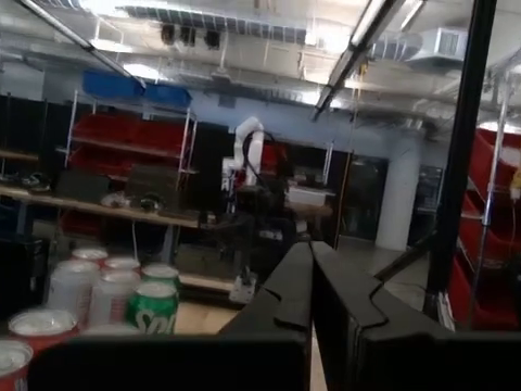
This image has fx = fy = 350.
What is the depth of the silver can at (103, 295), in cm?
48.0
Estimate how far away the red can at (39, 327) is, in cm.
31.4
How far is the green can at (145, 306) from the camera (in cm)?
43.6
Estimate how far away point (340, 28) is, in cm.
304.0
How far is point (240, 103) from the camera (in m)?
4.14
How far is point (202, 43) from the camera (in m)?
3.69
